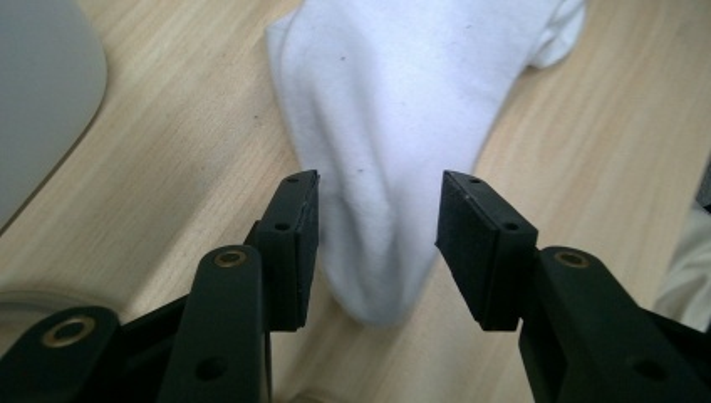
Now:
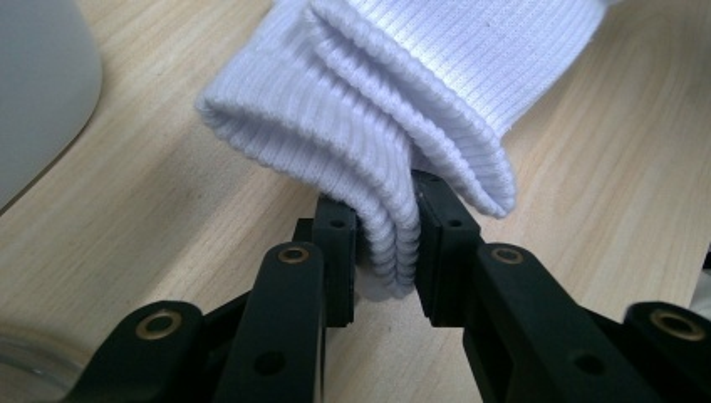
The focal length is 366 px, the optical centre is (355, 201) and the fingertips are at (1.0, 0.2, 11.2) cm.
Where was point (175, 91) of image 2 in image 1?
[173, 75]
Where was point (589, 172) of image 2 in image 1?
[573, 120]
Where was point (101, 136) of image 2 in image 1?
[112, 120]
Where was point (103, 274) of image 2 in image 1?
[125, 240]
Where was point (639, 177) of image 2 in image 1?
[626, 121]
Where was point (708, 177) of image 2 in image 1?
[700, 115]
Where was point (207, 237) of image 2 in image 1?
[212, 203]
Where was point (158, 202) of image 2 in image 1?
[166, 175]
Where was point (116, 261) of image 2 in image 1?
[135, 229]
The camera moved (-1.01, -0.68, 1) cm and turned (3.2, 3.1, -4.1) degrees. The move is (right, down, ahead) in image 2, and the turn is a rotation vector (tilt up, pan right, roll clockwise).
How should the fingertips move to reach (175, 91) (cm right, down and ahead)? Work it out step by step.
In image 1: (173, 75)
Lens distortion: small
Without the rotation = (173, 75) rotated by (-3.2, -3.1, 4.1) degrees = (160, 81)
Parallax in x = 160 - 175 = -15 px
Pixels from centre = 160 - 355 = -195 px
Depth = (focal length * move right - pixels from centre * move ahead) / parallax = (366 * (-1.01) - (-195) * 1) / (-15) = (-369.66 - (-195)) / (-15) = -174.66 / (-15) = 11.6 cm
Right of the camera = (x - centre x) * depth / focal length = (175 - 355) * 11.6 / 366 = -5.7 cm
Down from the camera = (y - centre y) * depth / focal length = (91 - 201) * 11.6 / 366 = -3.5 cm
From the fingertips = (right, down, depth) - fingertips = (-5.7, -3.5, 11.6) - (1.0, 0.2, 11.2) = (-6.7, -3.7, 0.4) cm
Between the fingers? no
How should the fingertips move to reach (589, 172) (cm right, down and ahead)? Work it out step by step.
In image 1: (573, 120)
Lens distortion: small
Without the rotation = (573, 120) rotated by (-3.2, -3.1, 4.1) degrees = (549, 158)
Parallax in x = 549 - 589 = -40 px
Pixels from centre = 549 - 355 = 194 px
Depth = (focal length * move right - pixels from centre * move ahead) / parallax = (366 * (-1.01) - 194 * 1) / (-40) = (-369.66 - 194) / (-40) = -563.66 / (-40) = 14.1 cm
Right of the camera = (x - centre x) * depth / focal length = (589 - 355) * 14.1 / 366 = 9.0 cm
Down from the camera = (y - centre y) * depth / focal length = (172 - 201) * 14.1 / 366 = -1.1 cm
From the fingertips = (right, down, depth) - fingertips = (9.0, -1.1, 14.1) - (1.0, 0.2, 11.2) = (8.0, -1.3, 2.9) cm
Between the fingers? no
